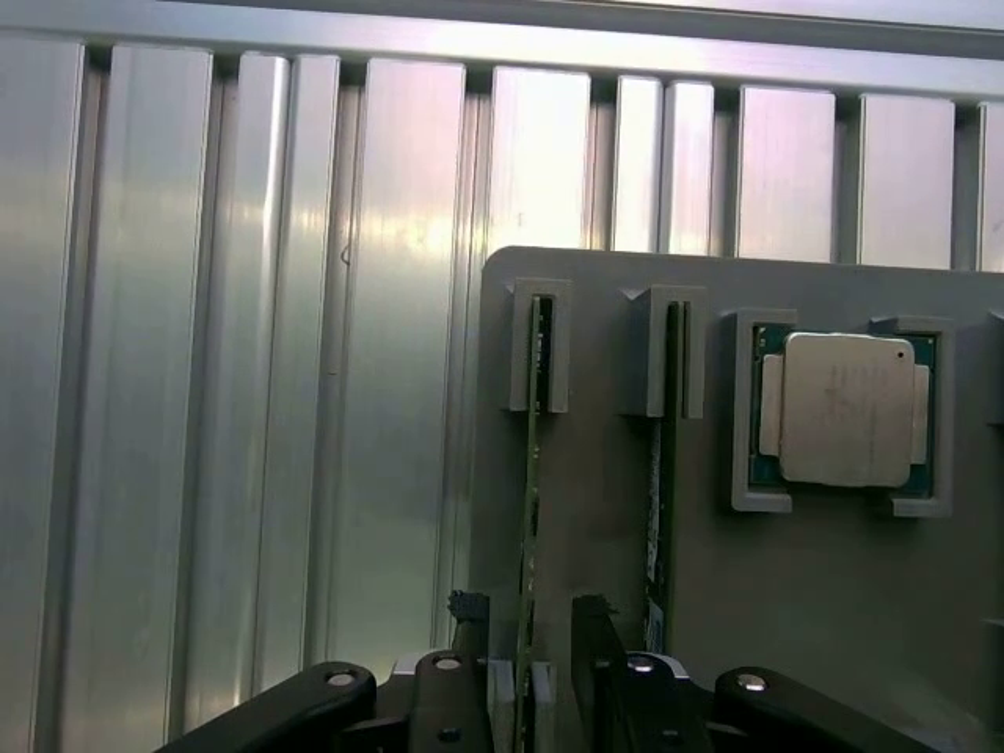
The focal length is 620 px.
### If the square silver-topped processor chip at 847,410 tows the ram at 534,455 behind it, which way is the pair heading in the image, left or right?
Right.

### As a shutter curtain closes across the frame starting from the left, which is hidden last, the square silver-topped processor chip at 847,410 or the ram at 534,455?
The square silver-topped processor chip.

